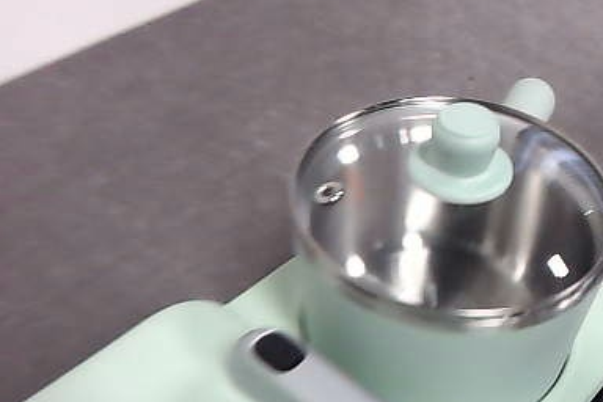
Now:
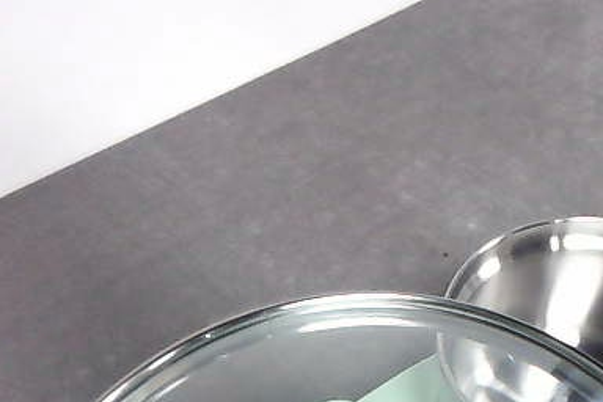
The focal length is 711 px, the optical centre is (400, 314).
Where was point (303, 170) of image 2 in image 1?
[151, 124]
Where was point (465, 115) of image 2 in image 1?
[316, 69]
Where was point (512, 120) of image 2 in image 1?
[362, 72]
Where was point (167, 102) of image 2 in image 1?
out of view
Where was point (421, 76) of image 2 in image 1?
[269, 36]
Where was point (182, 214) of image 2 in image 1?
[19, 170]
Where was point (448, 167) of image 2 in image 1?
[301, 115]
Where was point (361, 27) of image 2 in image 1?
out of view
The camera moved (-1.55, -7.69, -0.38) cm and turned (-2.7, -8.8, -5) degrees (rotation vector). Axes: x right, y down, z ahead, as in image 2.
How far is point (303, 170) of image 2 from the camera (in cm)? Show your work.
In image 1: (151, 124)
Lens distortion: small
Without the rotation = (151, 124) rotated by (2.7, 8.8, 5) degrees = (284, 80)
Parallax in y = 80 - 170 = -90 px
Pixels from centre = 80 - 314 = -234 px
Depth = (focal length * move down - pixels from centre * move ahead) / parallax = (711 * (-7.69) - (-234) * (-0.38)) / (-90) = (-5467.59 - 88.92) / (-90) = -5556.51 / (-90) = 61.7 cm
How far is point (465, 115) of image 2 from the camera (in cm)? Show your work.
In image 1: (316, 69)
Lens distortion: small
Without the rotation = (316, 69) rotated by (2.7, 8.8, 5) degrees = (448, 30)
Parallax in y = 30 - 115 = -85 px
Pixels from centre = 30 - 314 = -284 px
Depth = (focal length * move down - pixels from centre * move ahead) / parallax = (711 * (-7.69) - (-284) * (-0.38)) / (-85) = (-5467.59 - 107.92) / (-85) = -5575.51 / (-85) = 65.6 cm
